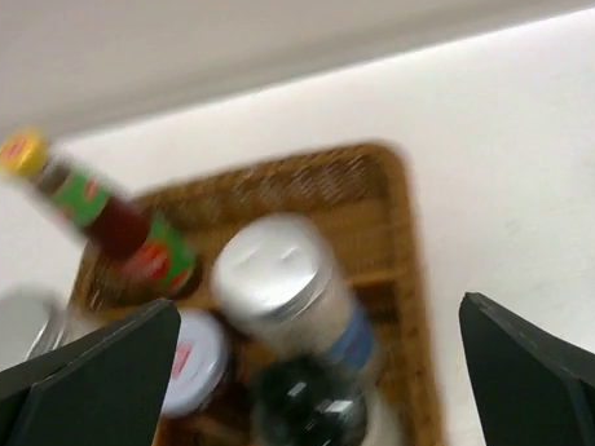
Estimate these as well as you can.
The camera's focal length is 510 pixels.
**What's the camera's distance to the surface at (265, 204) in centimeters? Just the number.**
46.6

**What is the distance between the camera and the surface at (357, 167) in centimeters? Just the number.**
42.6

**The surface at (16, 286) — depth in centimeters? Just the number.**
55.7

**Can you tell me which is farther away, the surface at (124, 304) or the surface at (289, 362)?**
surface at (124, 304)

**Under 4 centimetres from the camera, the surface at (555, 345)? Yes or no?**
no

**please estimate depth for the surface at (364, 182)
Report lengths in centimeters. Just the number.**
43.5

